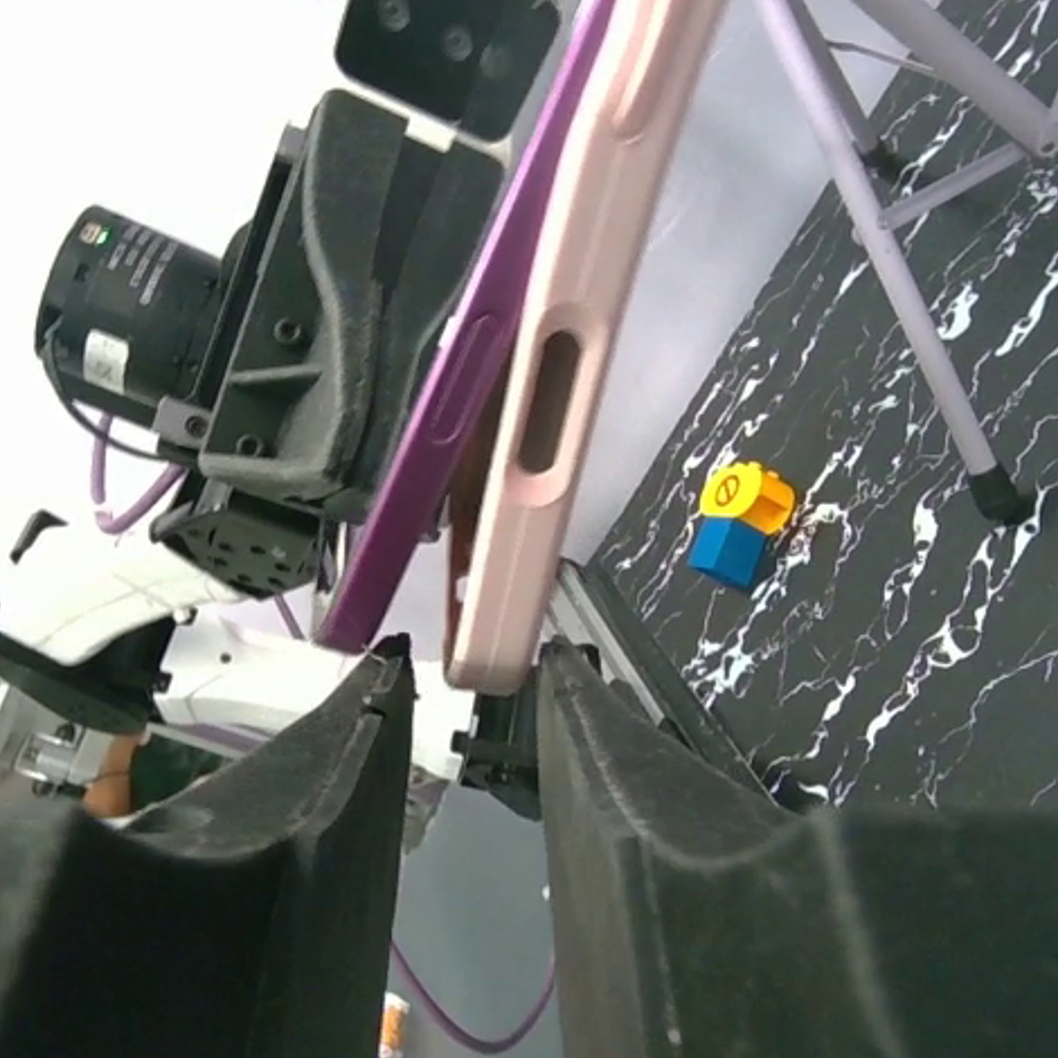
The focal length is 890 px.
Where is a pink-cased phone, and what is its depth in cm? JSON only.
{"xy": [658, 37], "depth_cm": 8.9}
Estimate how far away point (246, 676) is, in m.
0.547
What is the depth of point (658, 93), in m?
0.092
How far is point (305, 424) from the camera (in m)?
0.181
